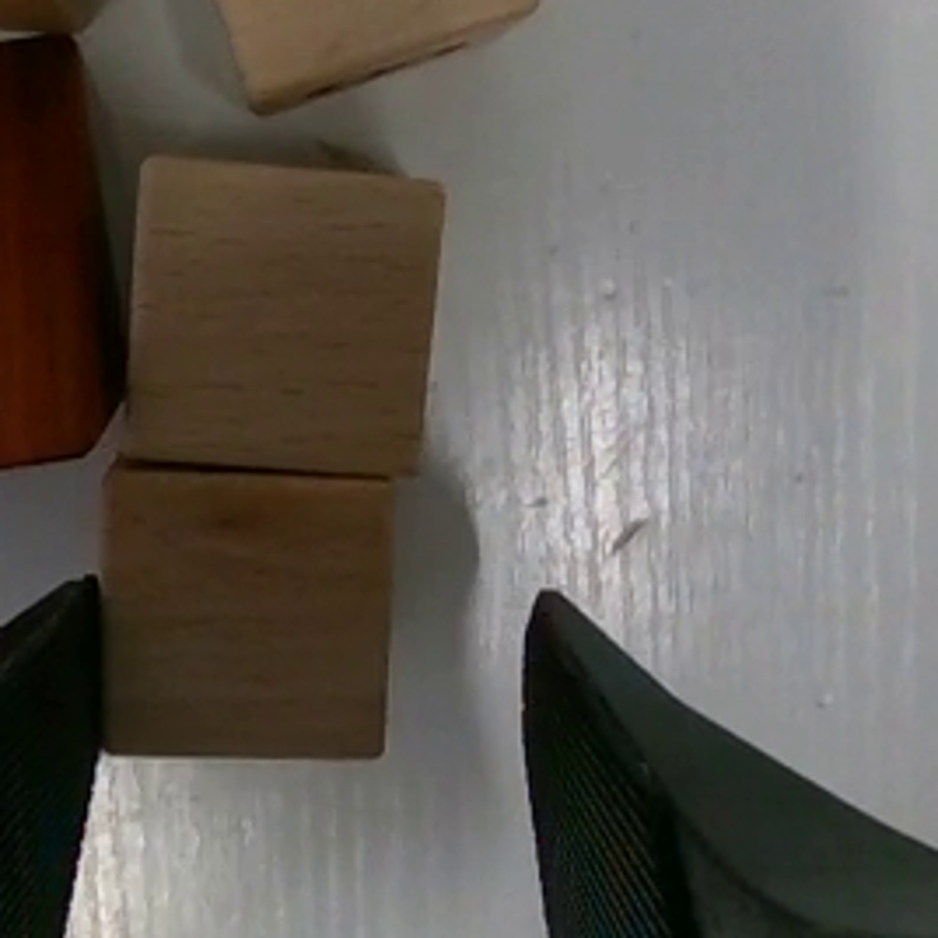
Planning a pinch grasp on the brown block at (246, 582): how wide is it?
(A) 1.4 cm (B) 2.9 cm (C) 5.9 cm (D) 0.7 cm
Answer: (B) 2.9 cm
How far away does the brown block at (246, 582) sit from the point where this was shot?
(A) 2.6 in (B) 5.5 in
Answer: (B) 5.5 in
